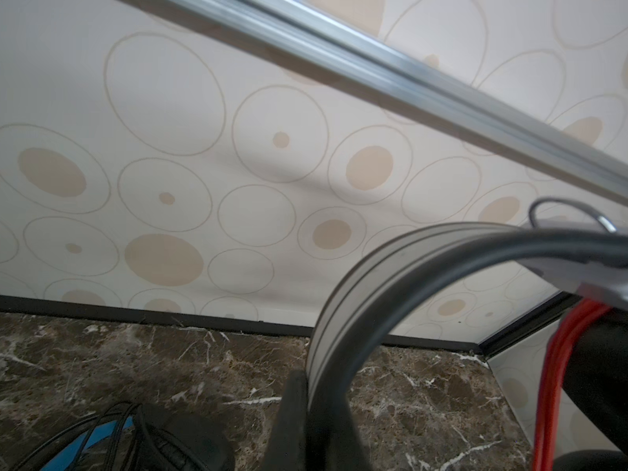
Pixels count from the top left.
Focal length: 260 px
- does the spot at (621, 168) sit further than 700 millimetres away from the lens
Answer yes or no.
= no
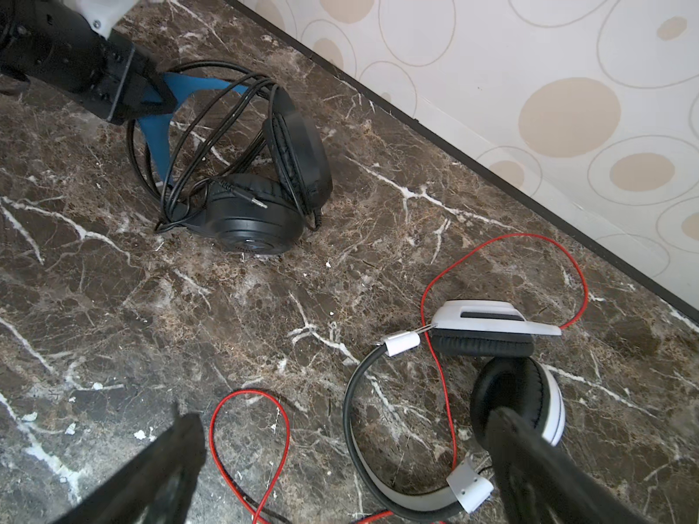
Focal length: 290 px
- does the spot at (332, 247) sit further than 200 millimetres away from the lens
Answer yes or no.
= yes
